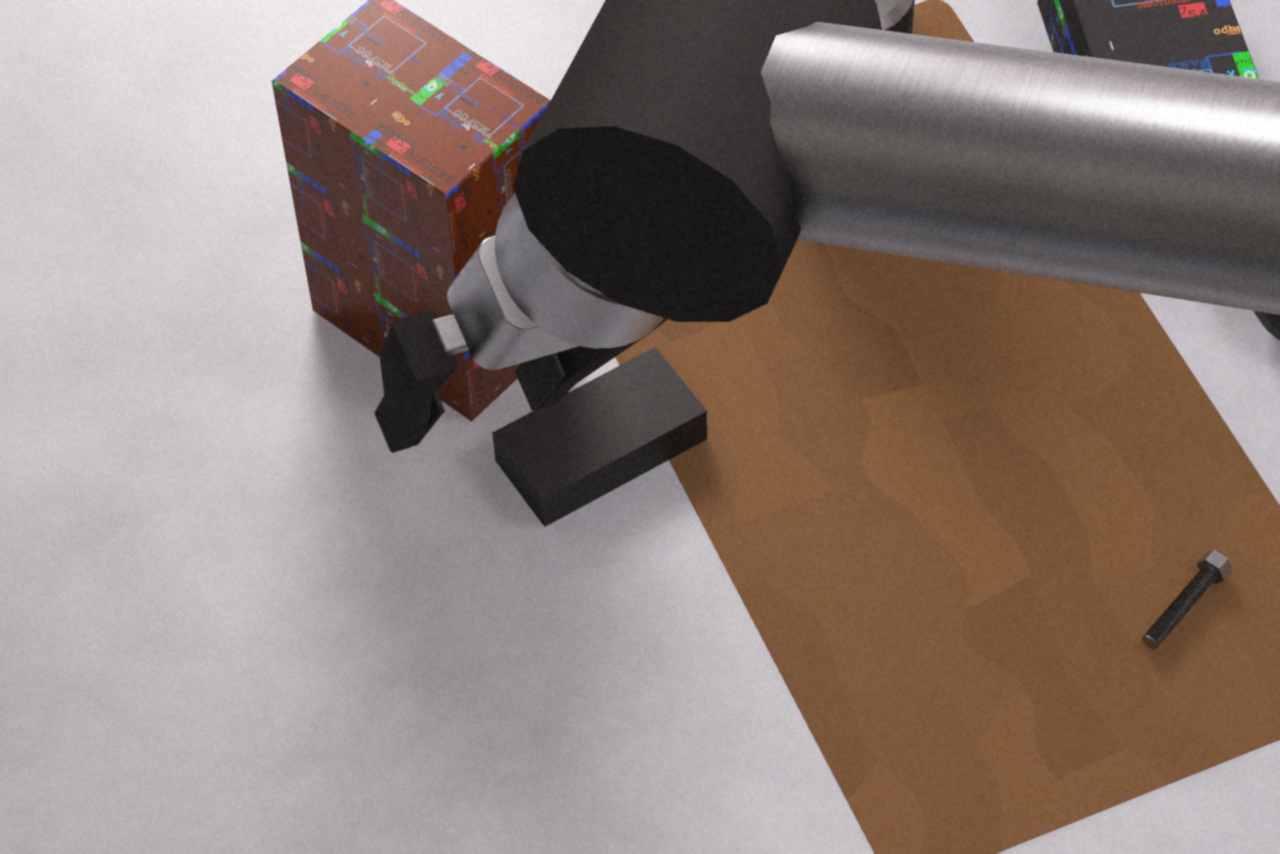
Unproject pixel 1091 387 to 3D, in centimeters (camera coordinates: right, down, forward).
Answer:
(20.5, -1.8, 136.5)

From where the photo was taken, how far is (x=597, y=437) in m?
1.328

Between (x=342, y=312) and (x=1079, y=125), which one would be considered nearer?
(x=1079, y=125)

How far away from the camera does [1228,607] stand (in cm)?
129.7

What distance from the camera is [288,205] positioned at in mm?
1437

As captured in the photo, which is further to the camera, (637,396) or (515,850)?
(637,396)

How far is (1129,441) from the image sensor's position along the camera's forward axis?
4.422 ft

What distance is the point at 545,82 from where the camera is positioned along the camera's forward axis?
1.479 m

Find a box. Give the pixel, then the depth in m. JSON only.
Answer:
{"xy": [400, 174], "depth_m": 1.244}

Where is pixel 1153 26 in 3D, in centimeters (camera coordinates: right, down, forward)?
(24.2, -18.9, 141.5)

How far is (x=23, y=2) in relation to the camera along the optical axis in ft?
4.975

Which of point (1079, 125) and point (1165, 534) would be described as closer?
point (1079, 125)

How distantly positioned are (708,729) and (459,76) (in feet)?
0.968

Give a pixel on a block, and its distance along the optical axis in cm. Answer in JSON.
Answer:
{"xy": [600, 436], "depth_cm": 132.8}

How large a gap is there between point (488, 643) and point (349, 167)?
21.3 centimetres

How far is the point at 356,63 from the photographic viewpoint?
1.272 metres

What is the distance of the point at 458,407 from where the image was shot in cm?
136.0

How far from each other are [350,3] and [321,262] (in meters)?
0.208

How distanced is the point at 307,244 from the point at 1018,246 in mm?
528
